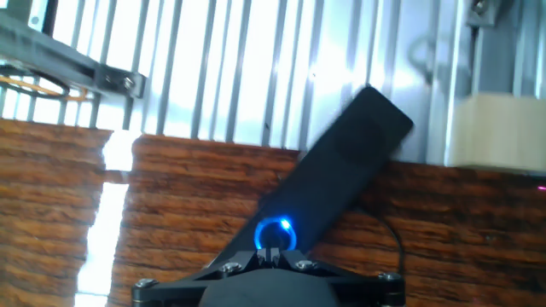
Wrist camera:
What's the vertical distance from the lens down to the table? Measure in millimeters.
Approx. 403mm
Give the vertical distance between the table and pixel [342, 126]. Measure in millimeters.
Approx. 62mm
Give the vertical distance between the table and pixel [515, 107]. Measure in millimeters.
Approx. 58mm
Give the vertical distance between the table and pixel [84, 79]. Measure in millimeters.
Approx. 50mm
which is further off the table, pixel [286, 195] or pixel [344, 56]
Pixel [286, 195]
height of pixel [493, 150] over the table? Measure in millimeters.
Approx. 57mm
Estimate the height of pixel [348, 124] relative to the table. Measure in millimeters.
Approx. 62mm
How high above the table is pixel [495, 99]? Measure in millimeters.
Approx. 58mm
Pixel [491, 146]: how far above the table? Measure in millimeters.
Approx. 57mm
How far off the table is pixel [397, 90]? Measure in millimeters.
Approx. 0mm
